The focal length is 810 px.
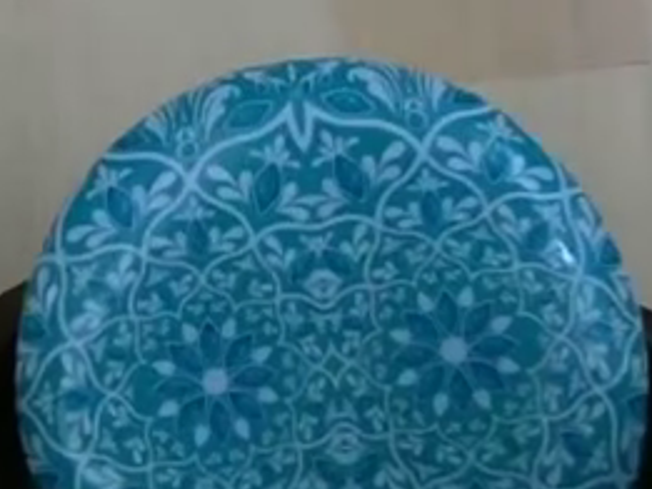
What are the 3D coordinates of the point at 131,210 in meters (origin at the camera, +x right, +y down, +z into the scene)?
(-0.019, -0.003, 0.078)

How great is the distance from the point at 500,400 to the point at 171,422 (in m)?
0.031

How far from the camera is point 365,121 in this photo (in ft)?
0.261

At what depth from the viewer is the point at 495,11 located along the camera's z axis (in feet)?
0.417

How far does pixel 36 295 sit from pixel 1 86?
5.4cm

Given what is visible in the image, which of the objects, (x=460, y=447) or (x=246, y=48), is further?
(x=246, y=48)

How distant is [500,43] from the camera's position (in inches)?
4.99

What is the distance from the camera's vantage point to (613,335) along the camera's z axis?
8.0 centimetres

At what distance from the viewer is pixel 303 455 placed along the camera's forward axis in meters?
0.079

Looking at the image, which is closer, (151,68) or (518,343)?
(518,343)

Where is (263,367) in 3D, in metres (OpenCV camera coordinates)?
(-0.006, 0.012, 0.078)

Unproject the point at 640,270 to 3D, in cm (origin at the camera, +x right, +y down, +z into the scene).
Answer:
(4.6, 0.3, 12.6)

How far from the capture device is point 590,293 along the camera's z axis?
80 millimetres

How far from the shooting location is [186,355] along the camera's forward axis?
78 millimetres

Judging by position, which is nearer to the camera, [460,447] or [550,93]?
[460,447]

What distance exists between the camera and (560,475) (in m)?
0.080

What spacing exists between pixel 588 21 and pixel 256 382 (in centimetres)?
8.4

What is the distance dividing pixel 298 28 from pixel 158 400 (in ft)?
0.223

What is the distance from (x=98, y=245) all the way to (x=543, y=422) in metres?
0.045

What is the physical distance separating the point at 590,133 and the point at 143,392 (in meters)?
0.082

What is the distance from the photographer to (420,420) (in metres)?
0.079
